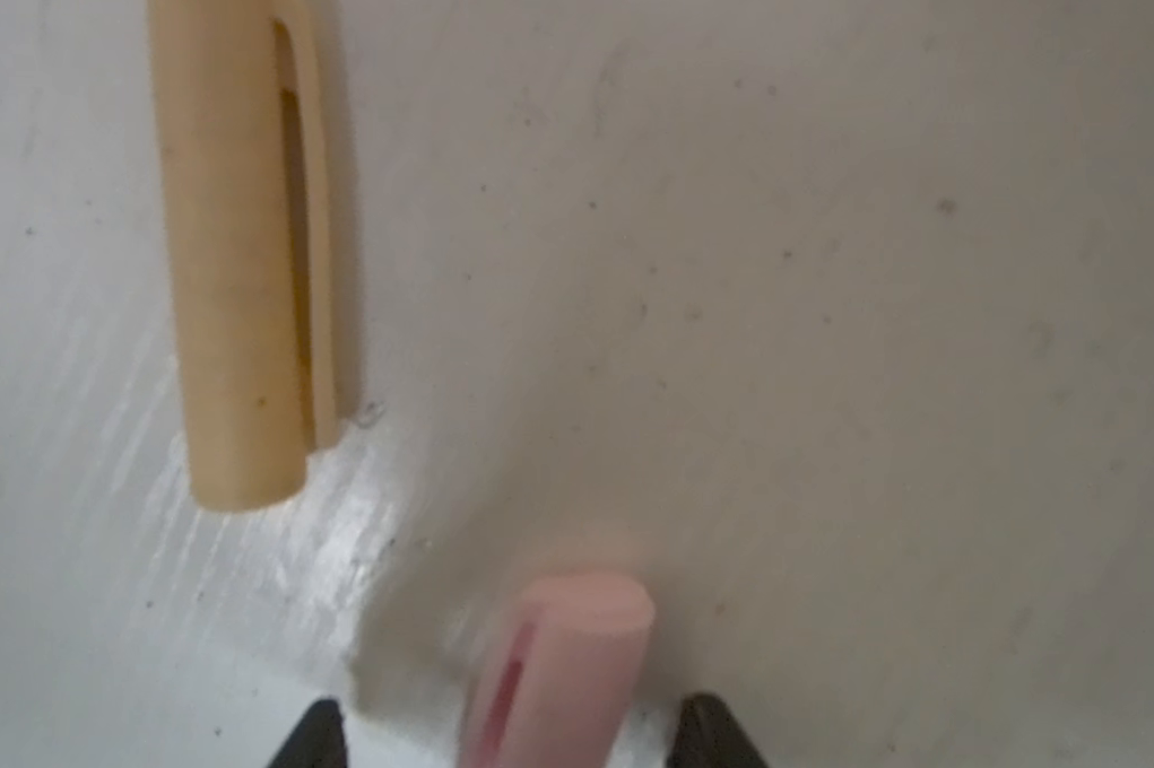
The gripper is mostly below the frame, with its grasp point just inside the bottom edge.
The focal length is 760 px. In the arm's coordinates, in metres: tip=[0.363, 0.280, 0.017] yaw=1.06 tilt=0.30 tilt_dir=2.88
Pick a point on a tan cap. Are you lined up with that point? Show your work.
Tan cap: at (241, 215)
Spot straight below the gripper: (505, 735)
Offset right in the picture: about -0.028 m
Offset up in the picture: about 0.061 m
Picture right, in the arm's axes = (cos(yaw), sin(yaw)) = (cos(1.06), sin(1.06)) = (0.489, 0.872)
Picture up, in the arm's axes = (-sin(yaw), cos(yaw)) = (-0.872, 0.489)
Move = offset right * picture right + offset up * picture up = -0.028 * (0.489, 0.872) + 0.061 * (-0.872, 0.489) = (-0.067, 0.005) m
Goal = tip + move = (0.363, 0.280) + (-0.067, 0.005) = (0.296, 0.285) m
Length of the move = sqrt((-0.067)^2 + 0.005^2) = 0.067 m
Lined up (within 0.02 m)? 0.067 >= 0.02, so no
